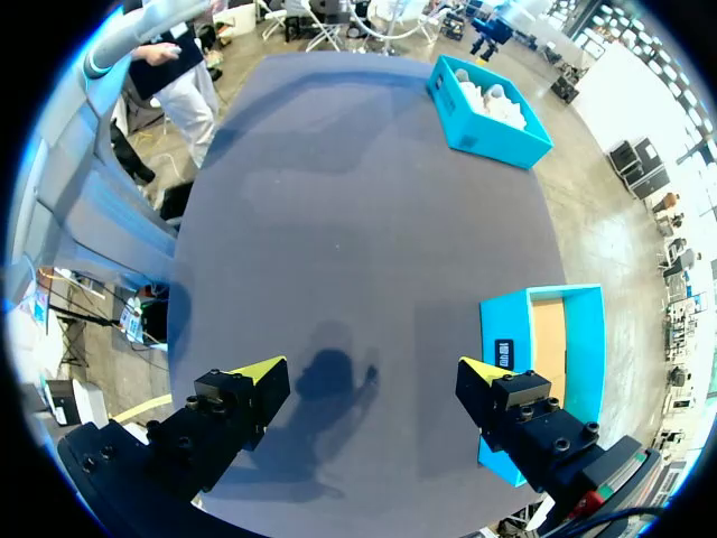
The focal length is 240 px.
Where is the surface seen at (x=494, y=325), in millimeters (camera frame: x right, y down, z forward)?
(225, 93, 394)

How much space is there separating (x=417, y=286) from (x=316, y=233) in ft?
0.70

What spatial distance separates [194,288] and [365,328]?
34.6 centimetres

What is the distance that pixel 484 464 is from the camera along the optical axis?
34.3 centimetres

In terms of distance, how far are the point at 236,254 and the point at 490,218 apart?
559 mm

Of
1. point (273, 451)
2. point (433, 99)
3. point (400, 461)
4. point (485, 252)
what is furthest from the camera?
point (433, 99)

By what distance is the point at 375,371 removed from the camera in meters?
0.39

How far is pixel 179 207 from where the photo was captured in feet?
2.60

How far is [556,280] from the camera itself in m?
0.50

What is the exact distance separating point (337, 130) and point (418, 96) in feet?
1.08

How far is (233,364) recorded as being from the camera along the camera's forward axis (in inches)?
13.68

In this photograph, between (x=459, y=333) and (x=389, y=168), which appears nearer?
(x=459, y=333)

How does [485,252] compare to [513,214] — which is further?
[513,214]

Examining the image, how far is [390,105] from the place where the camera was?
1.823 feet

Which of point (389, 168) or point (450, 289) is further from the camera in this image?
point (389, 168)

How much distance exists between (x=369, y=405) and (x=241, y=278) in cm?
32.4

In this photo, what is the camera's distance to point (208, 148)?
1.445ft

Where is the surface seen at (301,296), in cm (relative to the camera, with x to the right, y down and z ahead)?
(-12.6, 3.6, 39.8)

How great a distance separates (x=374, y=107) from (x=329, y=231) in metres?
0.42

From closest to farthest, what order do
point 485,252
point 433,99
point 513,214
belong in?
point 485,252, point 513,214, point 433,99

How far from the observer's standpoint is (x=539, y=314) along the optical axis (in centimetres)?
45.9

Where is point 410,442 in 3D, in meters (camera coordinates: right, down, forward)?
(0.069, 0.314, 0.362)

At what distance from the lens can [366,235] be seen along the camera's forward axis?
443 mm
